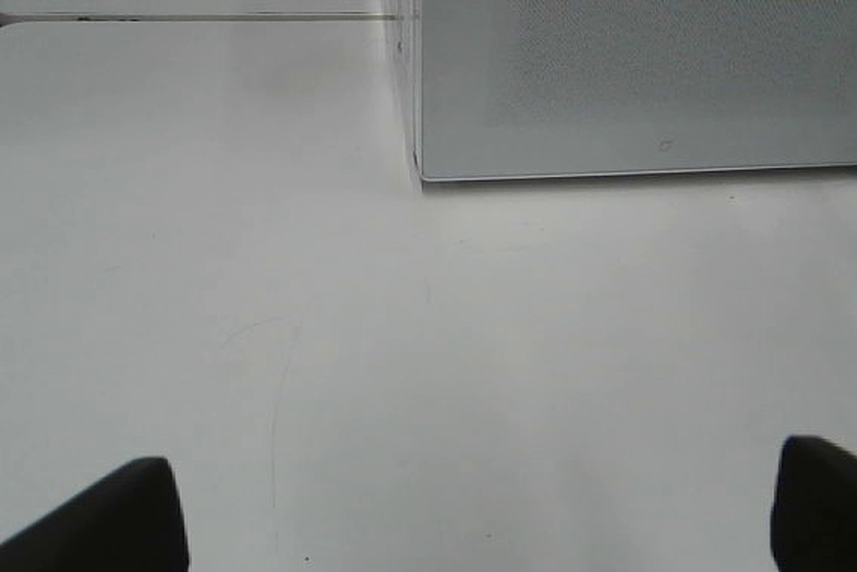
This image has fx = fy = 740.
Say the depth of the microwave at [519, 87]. Around 47.4 cm
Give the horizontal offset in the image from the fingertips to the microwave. Right 3.0 cm
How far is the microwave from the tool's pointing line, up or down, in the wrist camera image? Up 4.8 cm
